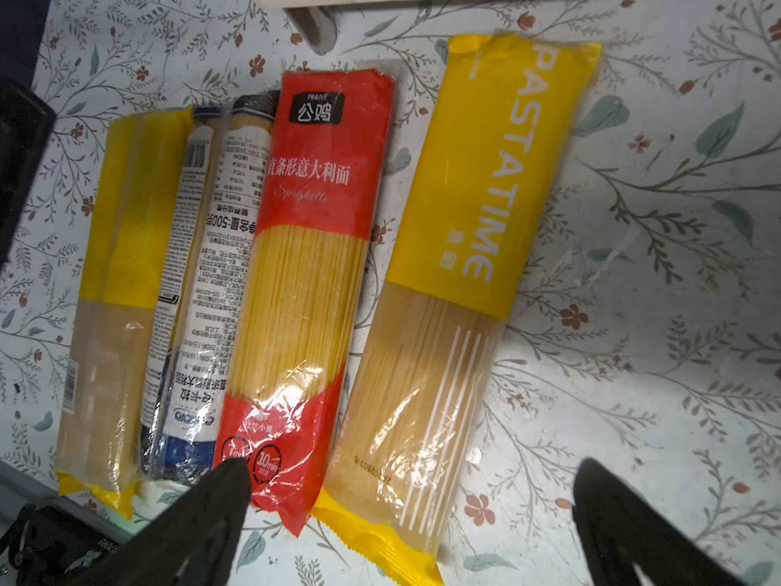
Query: Please identify which of the inner yellow bag at 466,230 and the outer yellow bag at 118,257 is nearest the camera.
Result: the inner yellow bag
Query: Would the red bag at 308,257 go between two walls 100 millimeters apart?
Result: yes
Query: distance from camera to the red bag at 308,257?
Result: ~215 millimeters
